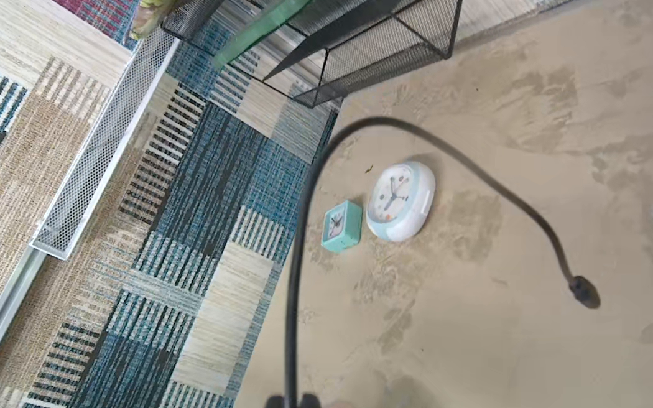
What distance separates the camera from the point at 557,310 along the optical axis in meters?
0.393

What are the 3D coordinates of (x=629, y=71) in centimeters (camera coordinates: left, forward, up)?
(-29.4, 43.0, 12.2)

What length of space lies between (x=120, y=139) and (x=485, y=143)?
52.5cm

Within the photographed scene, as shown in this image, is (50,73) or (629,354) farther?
(50,73)

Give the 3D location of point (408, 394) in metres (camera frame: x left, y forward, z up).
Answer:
(-0.089, 0.478, -0.195)

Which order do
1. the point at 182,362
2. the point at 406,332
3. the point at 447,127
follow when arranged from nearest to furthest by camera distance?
1. the point at 406,332
2. the point at 447,127
3. the point at 182,362

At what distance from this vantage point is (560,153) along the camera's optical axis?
1.483ft

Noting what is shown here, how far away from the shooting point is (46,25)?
2.091 feet

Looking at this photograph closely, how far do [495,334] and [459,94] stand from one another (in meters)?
0.324

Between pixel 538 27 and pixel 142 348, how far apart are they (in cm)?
76.6

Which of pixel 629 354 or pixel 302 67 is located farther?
pixel 302 67

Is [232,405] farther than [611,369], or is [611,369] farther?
[232,405]

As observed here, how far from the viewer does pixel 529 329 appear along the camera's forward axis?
1.331 ft

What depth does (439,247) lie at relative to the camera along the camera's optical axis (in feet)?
1.730

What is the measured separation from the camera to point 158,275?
74.2 cm

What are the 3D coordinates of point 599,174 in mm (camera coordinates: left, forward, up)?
(-254, 413, 27)

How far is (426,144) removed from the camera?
0.621 meters

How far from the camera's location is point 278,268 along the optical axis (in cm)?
86.9

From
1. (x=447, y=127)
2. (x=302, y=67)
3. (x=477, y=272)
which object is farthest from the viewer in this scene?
(x=302, y=67)

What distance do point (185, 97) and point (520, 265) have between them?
614 millimetres

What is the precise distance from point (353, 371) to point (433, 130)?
1.089ft

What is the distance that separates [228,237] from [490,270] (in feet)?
1.666

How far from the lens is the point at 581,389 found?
35.7 cm
